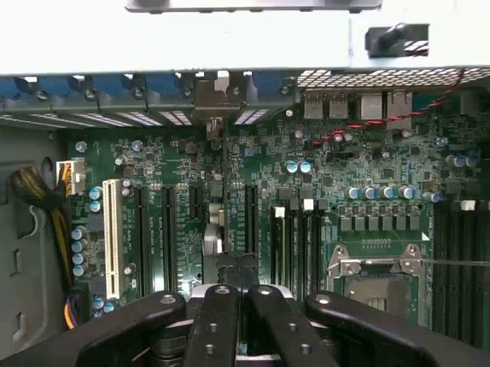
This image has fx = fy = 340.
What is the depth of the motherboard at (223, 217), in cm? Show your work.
Real span ≈ 31.1 cm
Endpoints: (72, 215), (482, 222)
Span in pixels = √((482 - 72)² + (222 - 215)²) = 410 px
Depth = focal length × real span / span in pixels = 340 × 31.1 / 410 = 25.8 cm
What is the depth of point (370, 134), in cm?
25.1
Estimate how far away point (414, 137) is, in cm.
25.2
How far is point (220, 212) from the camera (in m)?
0.241
